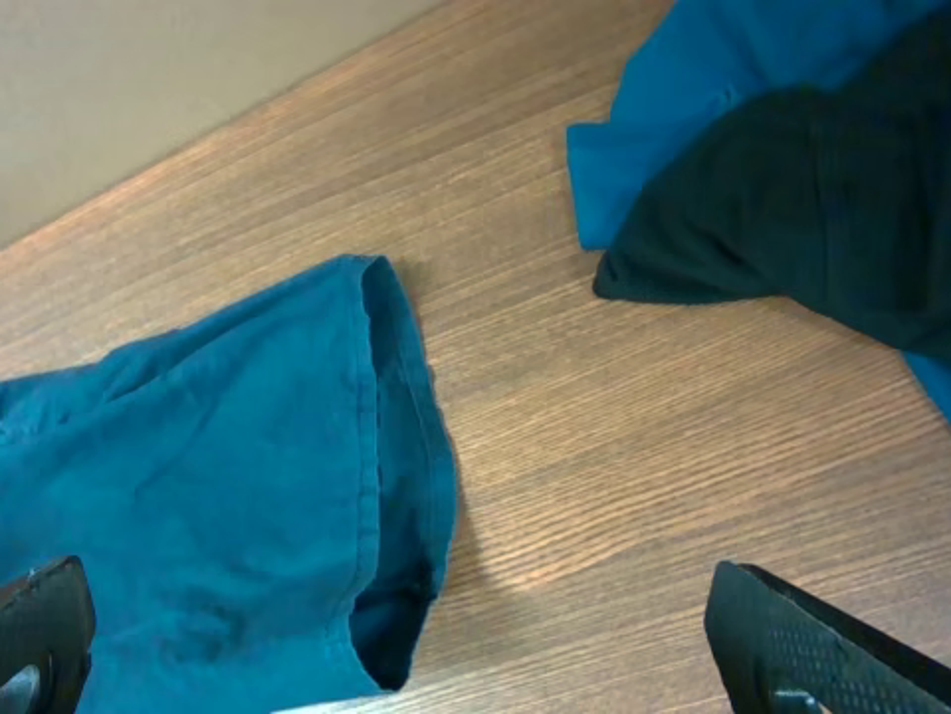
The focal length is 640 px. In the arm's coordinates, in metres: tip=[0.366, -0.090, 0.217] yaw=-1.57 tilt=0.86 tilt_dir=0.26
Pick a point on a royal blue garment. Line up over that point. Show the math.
Royal blue garment: pixel (680, 80)
Going straight down, the gripper lands at: (554, 613)
Gap right in the image ~ 0.092 m
Gap up in the image ~ 0.280 m
Image right, in the arm's axes = (cos(yaw), sin(yaw)) = (cos(-1.57), sin(-1.57)) = (0.001, -1.000)
Image up, in the arm's axes = (-sin(yaw), cos(yaw)) = (1.000, 0.001)
Move = gap right * image right + gap up * image up = 0.092 * (0.001, -1.000) + 0.280 * (1.000, 0.001) = (0.280, -0.092) m
Target = tip + move = (0.366, -0.090) + (0.280, -0.092) = (0.646, -0.182) m
Distance to move = sqrt(0.280**2 + (-0.092)**2) = 0.295 m
Lined up to begin with (within 0.02 m)? 0.295 >= 0.02, so no
